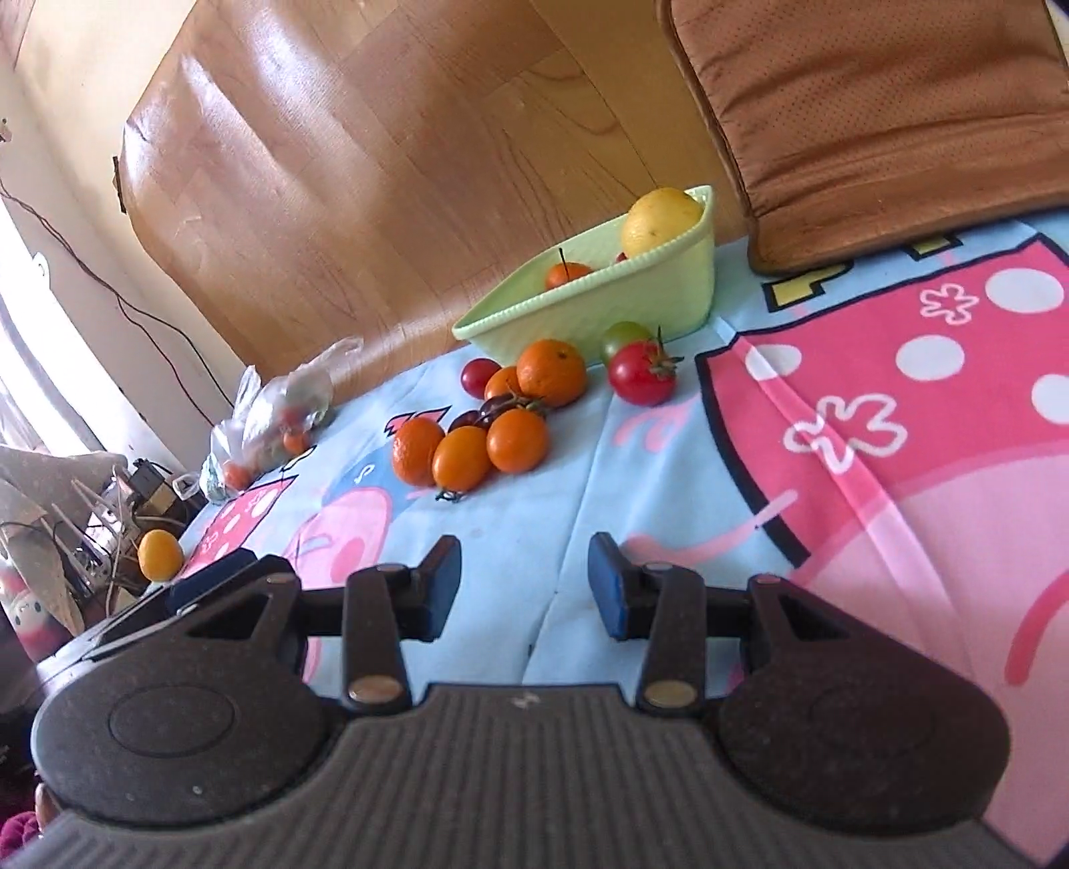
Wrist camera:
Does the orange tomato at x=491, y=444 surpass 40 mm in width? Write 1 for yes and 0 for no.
0
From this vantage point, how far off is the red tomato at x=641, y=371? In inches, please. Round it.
8 in
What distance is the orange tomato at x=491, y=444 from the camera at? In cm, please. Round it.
23 cm
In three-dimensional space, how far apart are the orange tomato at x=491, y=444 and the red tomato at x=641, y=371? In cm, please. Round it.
8 cm
